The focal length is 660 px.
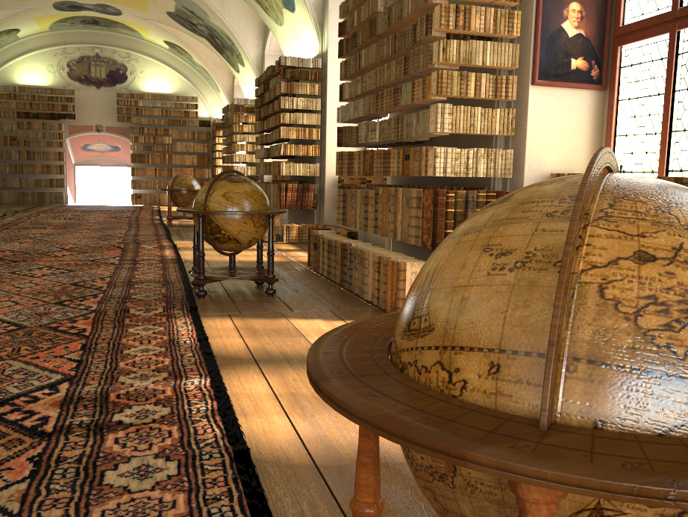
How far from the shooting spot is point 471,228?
53.2 inches

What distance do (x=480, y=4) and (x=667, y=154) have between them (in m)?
2.68

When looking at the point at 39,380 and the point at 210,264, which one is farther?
the point at 210,264

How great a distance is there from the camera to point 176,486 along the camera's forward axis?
9.39 feet

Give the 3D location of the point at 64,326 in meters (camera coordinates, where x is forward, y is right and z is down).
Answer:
(5.85, -2.45, 0.59)

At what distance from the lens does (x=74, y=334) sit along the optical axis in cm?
554

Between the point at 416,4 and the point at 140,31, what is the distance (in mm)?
24049

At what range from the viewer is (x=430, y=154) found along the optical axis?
646 cm

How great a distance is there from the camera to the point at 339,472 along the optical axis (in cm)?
309

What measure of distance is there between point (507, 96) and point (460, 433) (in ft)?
19.6

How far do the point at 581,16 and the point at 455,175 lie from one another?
2056 mm

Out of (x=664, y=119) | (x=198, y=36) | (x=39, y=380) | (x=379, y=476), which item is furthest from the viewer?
(x=198, y=36)

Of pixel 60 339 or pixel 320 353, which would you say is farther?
pixel 60 339

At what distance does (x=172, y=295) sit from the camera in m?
7.45

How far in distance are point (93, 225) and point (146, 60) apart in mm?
14753

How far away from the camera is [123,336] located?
5.51 metres

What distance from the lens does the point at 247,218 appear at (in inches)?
294

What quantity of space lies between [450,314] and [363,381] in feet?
0.68

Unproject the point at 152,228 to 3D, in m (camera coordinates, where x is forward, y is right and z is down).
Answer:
(16.52, -4.75, -0.75)

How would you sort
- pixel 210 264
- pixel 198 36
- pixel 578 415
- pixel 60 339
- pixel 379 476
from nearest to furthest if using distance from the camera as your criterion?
1. pixel 578 415
2. pixel 379 476
3. pixel 60 339
4. pixel 210 264
5. pixel 198 36

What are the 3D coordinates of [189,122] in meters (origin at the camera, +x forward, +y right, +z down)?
(29.56, -6.83, -6.00)

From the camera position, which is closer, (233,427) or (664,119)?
(233,427)

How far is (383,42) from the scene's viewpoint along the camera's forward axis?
25.6 ft
